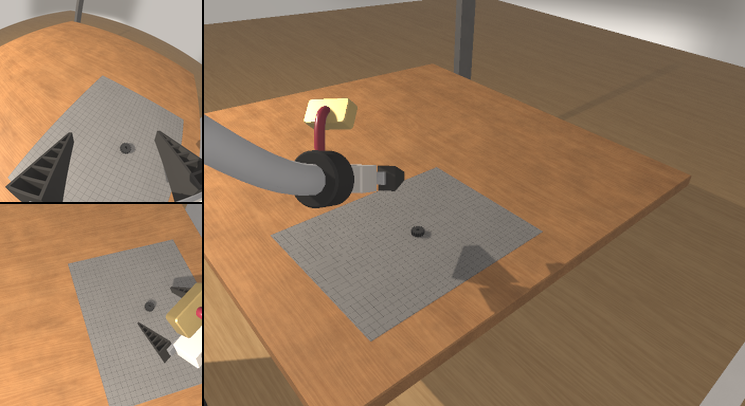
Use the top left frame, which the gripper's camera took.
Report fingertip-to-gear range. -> 138 mm.
